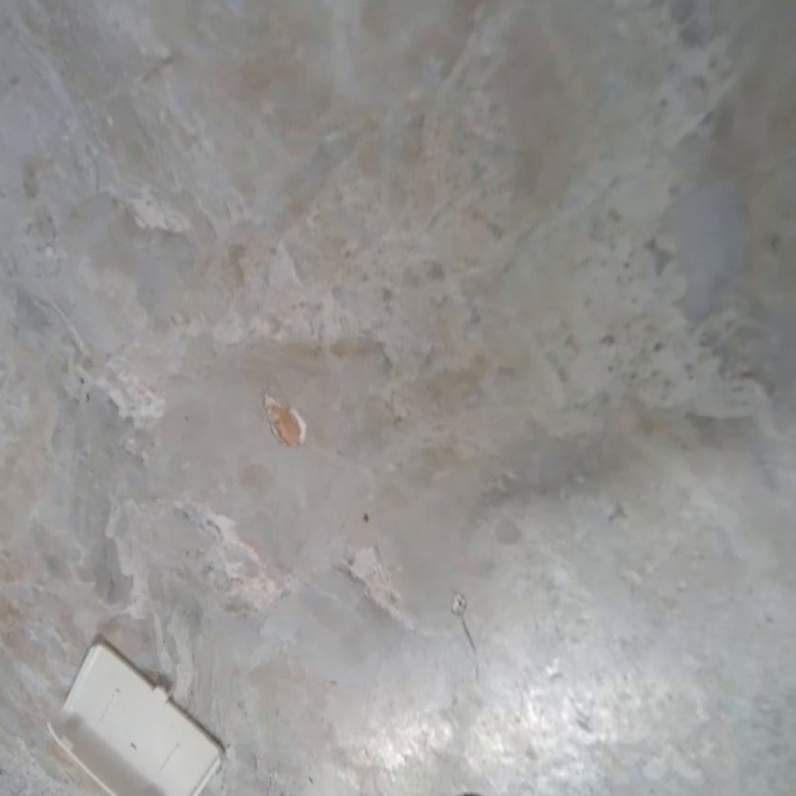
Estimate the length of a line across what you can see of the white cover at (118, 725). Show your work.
Real size ≈ 5.0 cm
Edges: (71, 686), (199, 794)
Size in the image = √((199 − 71)² + (794 − 686)²) = 167 px
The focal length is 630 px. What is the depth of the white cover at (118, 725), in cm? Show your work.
Depth = focal length × real size / size in the image = 630 × 5.0 / 167 = 18.9 cm
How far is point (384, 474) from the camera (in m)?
0.139
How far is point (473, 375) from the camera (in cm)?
12.6
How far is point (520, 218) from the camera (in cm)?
11.5
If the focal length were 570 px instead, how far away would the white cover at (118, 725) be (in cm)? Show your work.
Depth = focal length × real size / size in the image = 570 × 5.0 / 167 = 17.1 cm
